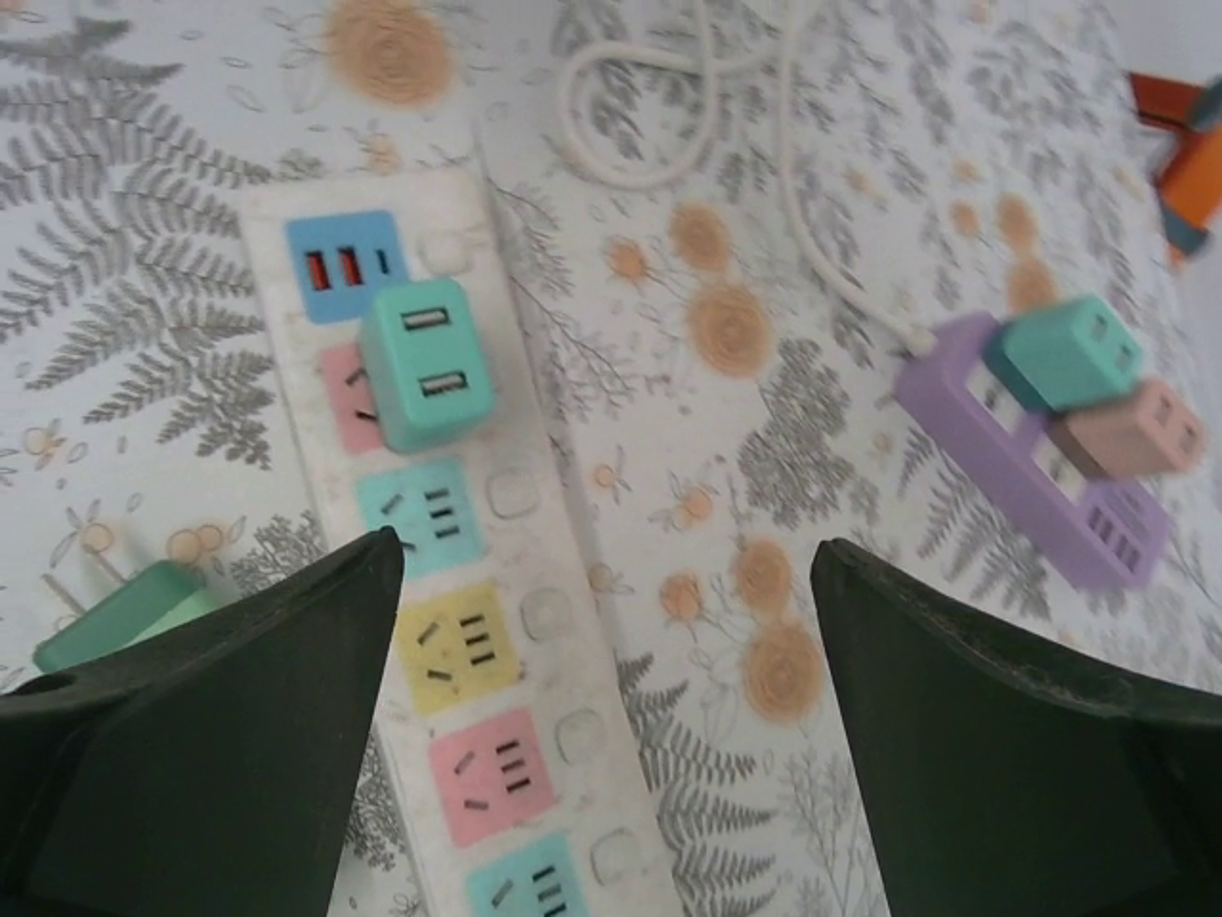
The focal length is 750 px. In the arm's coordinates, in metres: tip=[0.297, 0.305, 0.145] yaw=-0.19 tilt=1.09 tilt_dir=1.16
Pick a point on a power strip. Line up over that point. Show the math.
Power strip: pixel (506, 740)
Where the gripper would land: (485, 566)
Offset right in the picture: about 0.009 m
Offset up in the picture: about -0.054 m
Picture right, in the arm's axes = (cos(yaw), sin(yaw)) = (cos(-0.19), sin(-0.19)) = (0.982, -0.189)
Picture up, in the arm's axes = (-sin(yaw), cos(yaw)) = (0.189, 0.982)
Move = offset right * picture right + offset up * picture up = 0.009 * (0.982, -0.189) + (-0.054) * (0.189, 0.982) = (-0.001, -0.055) m
New position = tip + move = (0.297, 0.305) + (-0.001, -0.055) = (0.296, 0.250) m
Distance to move = sqrt((-0.001)^2 + (-0.055)^2) = 0.055 m
Lined up before the move (within 0.02 m)? 0.055 >= 0.02, so no
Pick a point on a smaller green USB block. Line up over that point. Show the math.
Smaller green USB block: pixel (430, 383)
Where the gripper would land: (485, 566)
Offset right in the picture: about -0.027 m
Offset up in the picture: about 0.047 m
Picture right, in the arm's axes = (cos(yaw), sin(yaw)) = (cos(-0.19), sin(-0.19)) = (0.982, -0.189)
Picture up, in the arm's axes = (-sin(yaw), cos(yaw)) = (0.189, 0.982)
Move = offset right * picture right + offset up * picture up = -0.027 * (0.982, -0.189) + 0.047 * (0.189, 0.982) = (-0.018, 0.051) m
New position = tip + move = (0.297, 0.305) + (-0.018, 0.051) = (0.279, 0.356) m
Distance to move = sqrt((-0.018)^2 + 0.051^2) = 0.054 m
Lined up before the move (within 0.02 m)? 0.054 >= 0.02, so no
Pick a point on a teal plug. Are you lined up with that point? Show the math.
Teal plug: pixel (1062, 358)
Where the gripper would land: (485, 566)
Offset right in the picture: about 0.229 m
Offset up in the picture: about 0.089 m
Picture right, in the arm's axes = (cos(yaw), sin(yaw)) = (cos(-0.19), sin(-0.19)) = (0.982, -0.189)
Picture up, in the arm's axes = (-sin(yaw), cos(yaw)) = (0.189, 0.982)
Move = offset right * picture right + offset up * picture up = 0.229 * (0.982, -0.189) + 0.089 * (0.189, 0.982) = (0.242, 0.044) m
New position = tip + move = (0.297, 0.305) + (0.242, 0.044) = (0.539, 0.349) m
Distance to move = sqrt(0.242^2 + 0.044^2) = 0.246 m
Lined up (within 0.02 m)? 0.246 >= 0.02, so no
